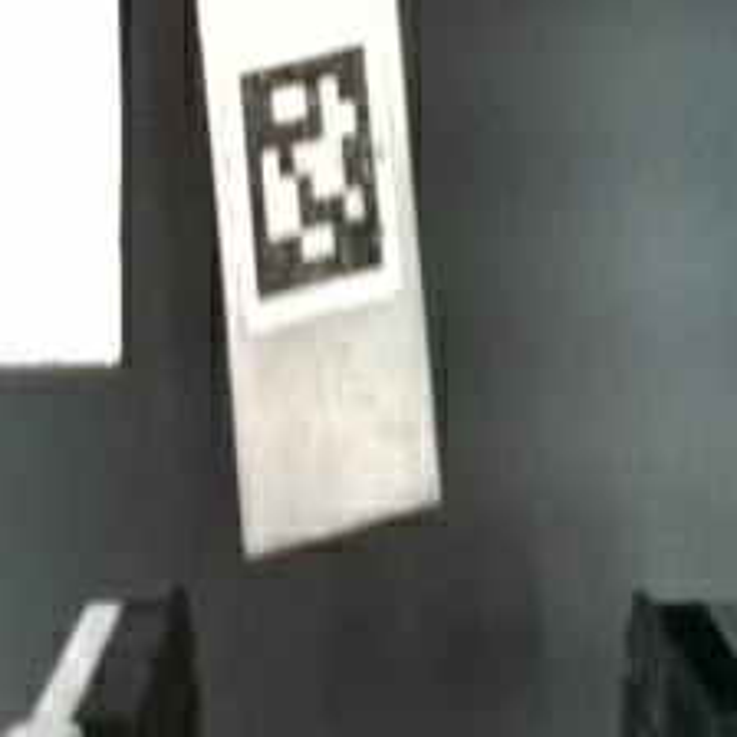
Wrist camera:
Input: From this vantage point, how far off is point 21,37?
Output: 4 in
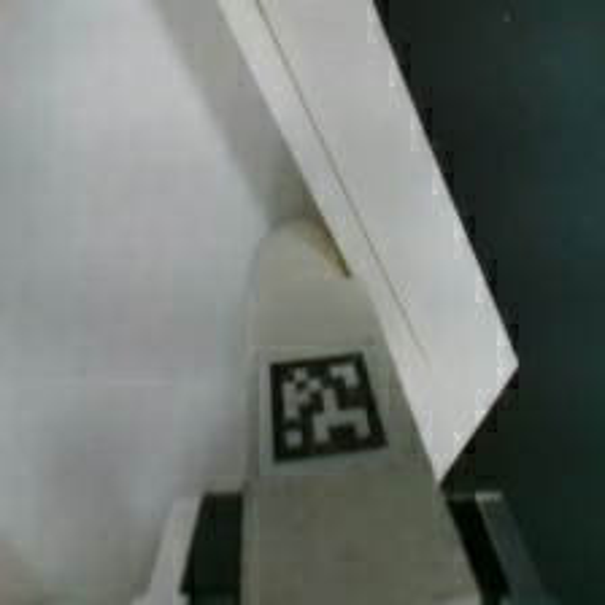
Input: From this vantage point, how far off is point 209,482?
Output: 6 in
